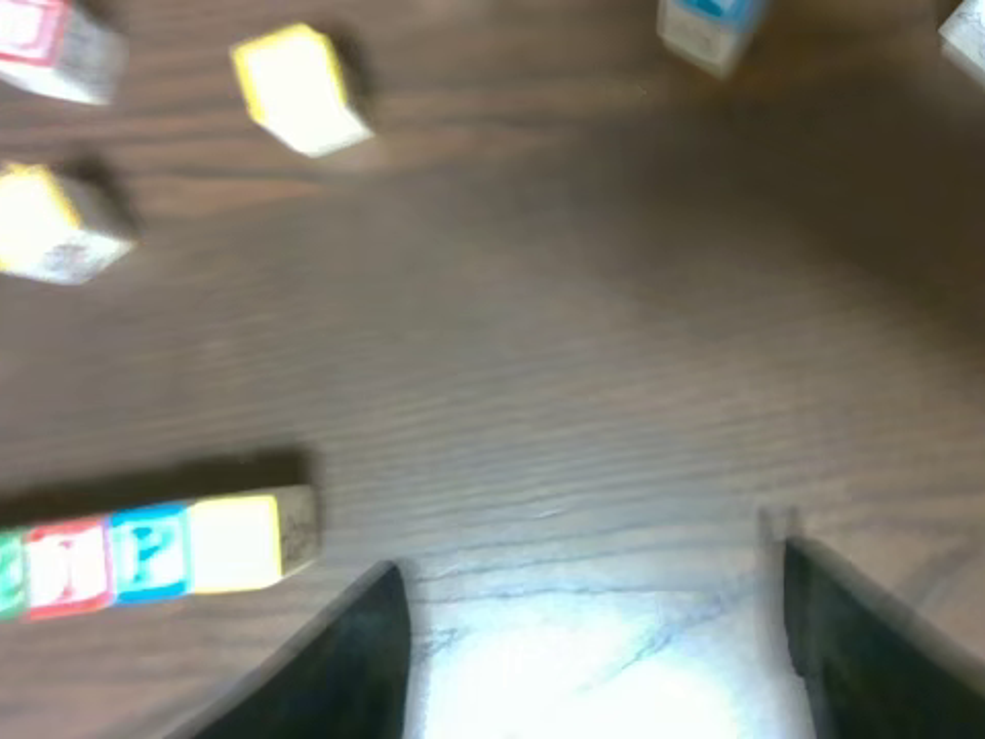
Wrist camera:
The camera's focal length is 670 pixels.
How much more must the gripper move forward for its fingers to be level with the red-faced cube near (70,573) in m? A rough figure will do.
Answer:
0.11 meters ahead.
How much more must the gripper move forward for its fingers to be level with the yellow-faced cube near (253,532) in m? A rough figure will do.
Answer:
0.11 meters ahead.
Compared with the jaws, is the red-faced cube near (70,573) on the left or the right?
Answer:
Left, as far as I can tell.
Should the TCP slide left or right to align with the yellow-faced cube near (253,532)?
Answer:
Left, that's it.
